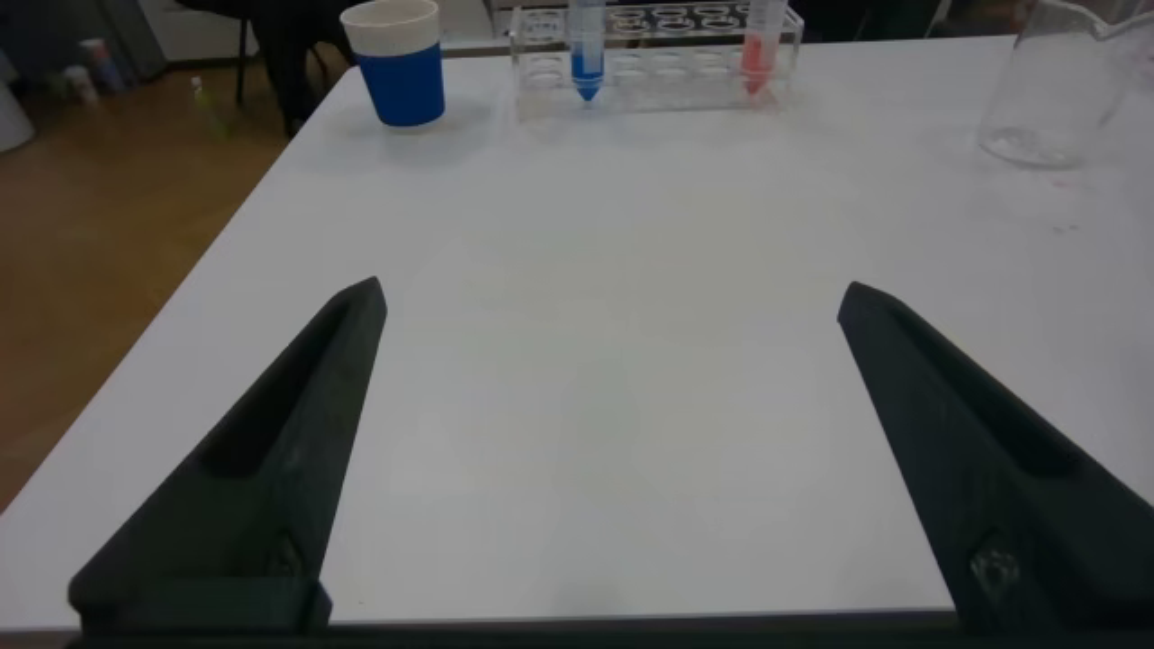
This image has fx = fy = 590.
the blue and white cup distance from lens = 445 millimeters
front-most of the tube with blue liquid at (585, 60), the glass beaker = the glass beaker
